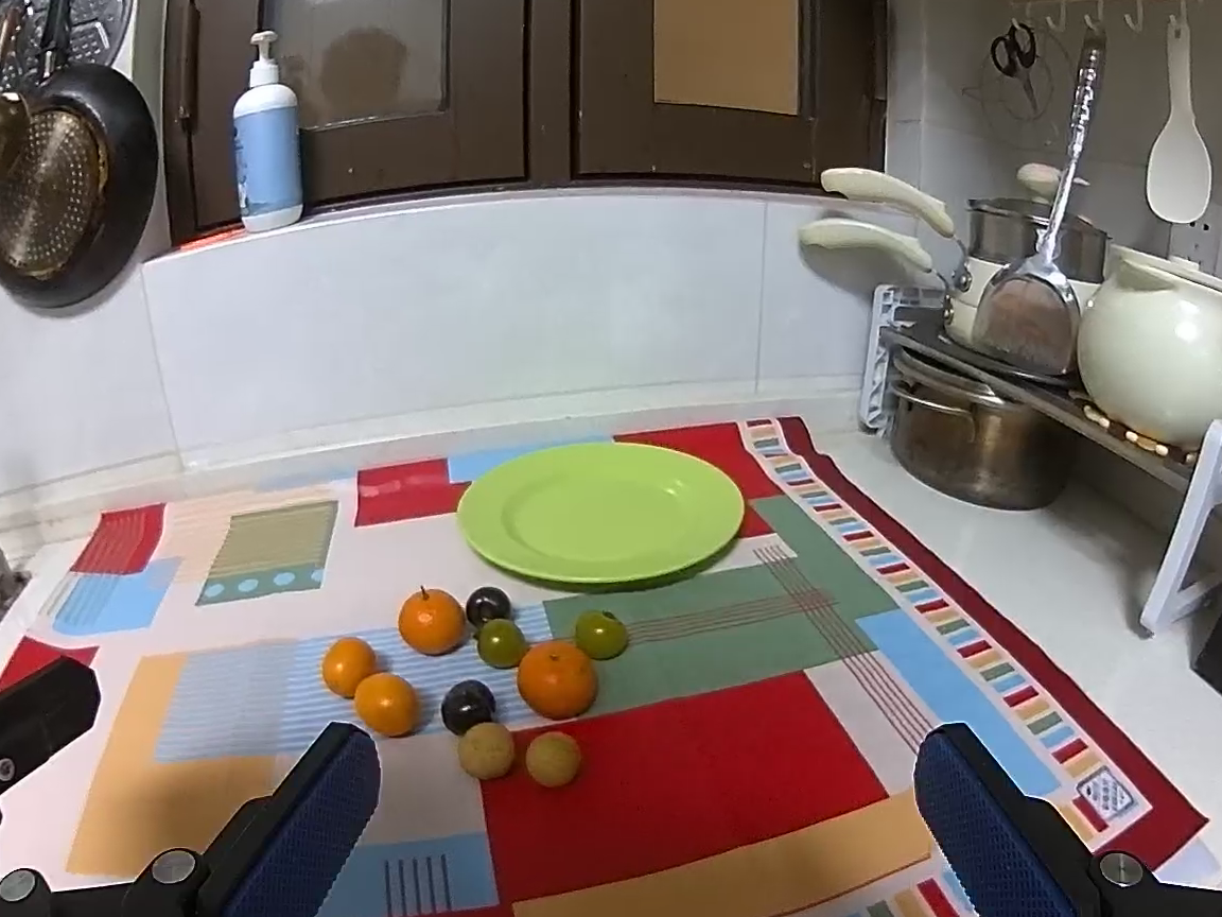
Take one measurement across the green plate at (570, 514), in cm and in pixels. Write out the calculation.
True size ~ 21.6 cm
Opposite edges: (457, 514), (743, 514)
Size in the image = 743 - 457 = 286 px
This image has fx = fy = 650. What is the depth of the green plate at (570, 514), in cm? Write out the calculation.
Distance from the camera = focal length * true size / size in the image = 650 * 21.6 / 286 = 49.1 cm
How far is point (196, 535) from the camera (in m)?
0.485
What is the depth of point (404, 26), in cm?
44.7
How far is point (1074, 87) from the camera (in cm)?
40.3
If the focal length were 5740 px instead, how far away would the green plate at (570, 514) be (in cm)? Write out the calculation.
Distance from the camera = focal length * true size / size in the image = 5740 * 21.6 / 286 = 433.5 cm
